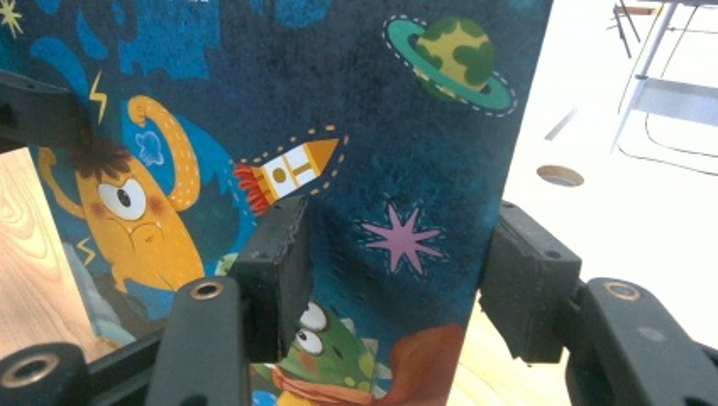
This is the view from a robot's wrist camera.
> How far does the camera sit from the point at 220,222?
That's 12.5 centimetres.
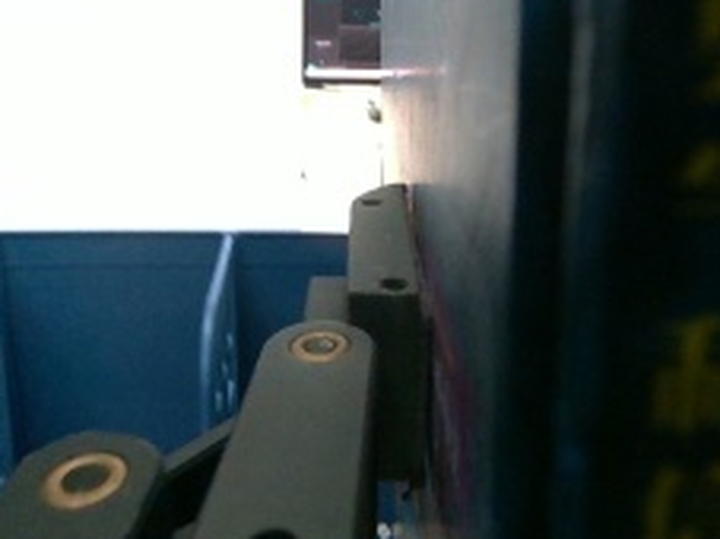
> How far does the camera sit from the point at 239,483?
That's 6.2 centimetres.
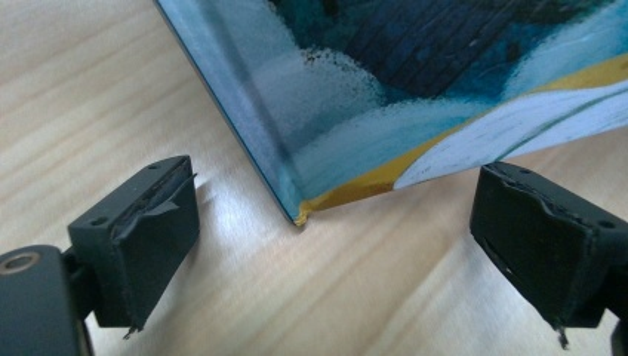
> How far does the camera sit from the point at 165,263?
That's 7.4 centimetres.
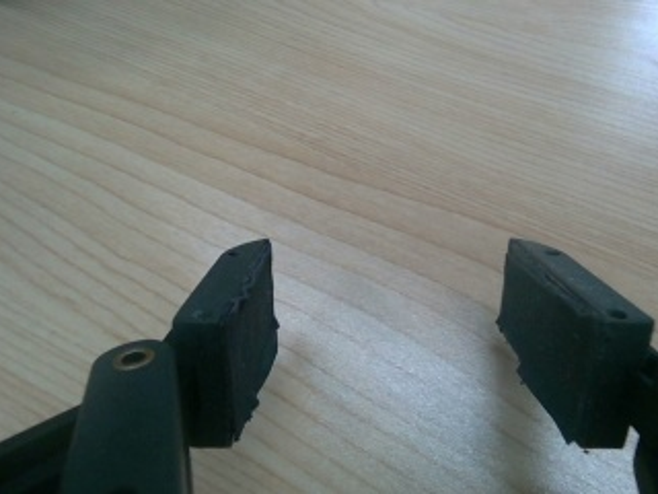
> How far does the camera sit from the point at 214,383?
That's 6.8 centimetres.
